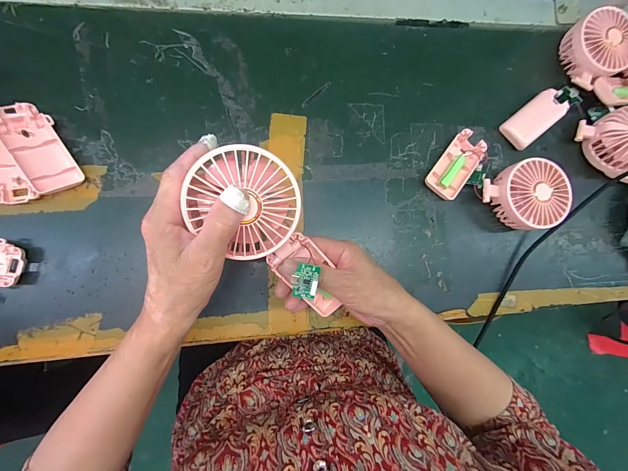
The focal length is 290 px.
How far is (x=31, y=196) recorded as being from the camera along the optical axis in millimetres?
307

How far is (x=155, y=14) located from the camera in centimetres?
34.6

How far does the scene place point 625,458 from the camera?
4.245 ft

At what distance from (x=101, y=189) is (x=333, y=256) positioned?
274 millimetres

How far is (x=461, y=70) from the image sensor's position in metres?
0.403

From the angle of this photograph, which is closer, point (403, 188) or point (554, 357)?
point (403, 188)

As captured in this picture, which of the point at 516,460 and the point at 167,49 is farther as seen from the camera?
the point at 167,49

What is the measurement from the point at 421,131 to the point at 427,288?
0.679 ft

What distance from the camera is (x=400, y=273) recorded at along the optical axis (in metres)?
0.366

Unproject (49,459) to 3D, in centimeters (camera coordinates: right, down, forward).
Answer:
(-19.8, 16.7, 21.6)

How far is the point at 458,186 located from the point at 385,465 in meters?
0.311

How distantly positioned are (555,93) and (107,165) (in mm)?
581

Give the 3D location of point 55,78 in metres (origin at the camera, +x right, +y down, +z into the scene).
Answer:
(-0.295, -0.179, 0.329)

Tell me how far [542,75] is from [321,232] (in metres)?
0.394

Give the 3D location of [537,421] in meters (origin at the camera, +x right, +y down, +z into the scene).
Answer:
(0.222, 0.184, 0.287)

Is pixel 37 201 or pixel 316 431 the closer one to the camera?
pixel 316 431

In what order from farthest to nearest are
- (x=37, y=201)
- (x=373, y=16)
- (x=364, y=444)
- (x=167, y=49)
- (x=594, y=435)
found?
(x=594, y=435)
(x=373, y=16)
(x=167, y=49)
(x=37, y=201)
(x=364, y=444)

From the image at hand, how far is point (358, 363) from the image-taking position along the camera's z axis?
372mm

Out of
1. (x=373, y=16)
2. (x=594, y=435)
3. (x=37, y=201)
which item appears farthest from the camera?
(x=594, y=435)

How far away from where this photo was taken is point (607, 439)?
127.6 cm

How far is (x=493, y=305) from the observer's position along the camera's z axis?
1.232 ft

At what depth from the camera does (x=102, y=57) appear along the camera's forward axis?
1.109 feet

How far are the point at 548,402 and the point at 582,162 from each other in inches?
52.58
